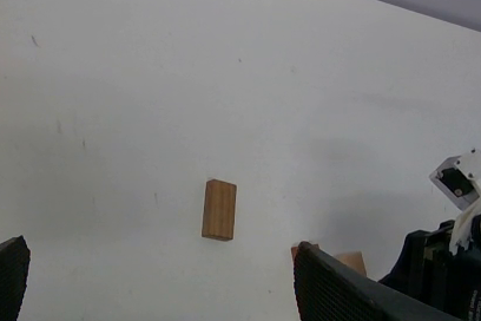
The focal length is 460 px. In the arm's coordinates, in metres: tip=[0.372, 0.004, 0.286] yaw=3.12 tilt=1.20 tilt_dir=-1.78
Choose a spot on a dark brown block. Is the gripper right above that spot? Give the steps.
Dark brown block: pixel (218, 222)
Spot straight below the gripper: (28, 293)
Gap right in the picture ≈ 0.180 m
Gap up in the picture ≈ 0.078 m
Picture right, in the arm's axes = (cos(yaw), sin(yaw)) = (cos(3.12), sin(3.12)) = (-1.000, 0.022)
Picture up, in the arm's axes = (-sin(yaw), cos(yaw)) = (-0.022, -1.000)
Move = gap right * picture right + gap up * picture up = 0.180 * (-1.000, 0.022) + 0.078 * (-0.022, -1.000) = (-0.182, -0.074) m
Goal = tip + move = (0.372, 0.004) + (-0.182, -0.074) = (0.190, -0.070) m
Length of the move = sqrt((-0.182)^2 + (-0.074)^2) = 0.196 m
Lined up (within 0.02 m)? 0.196 >= 0.02, so no
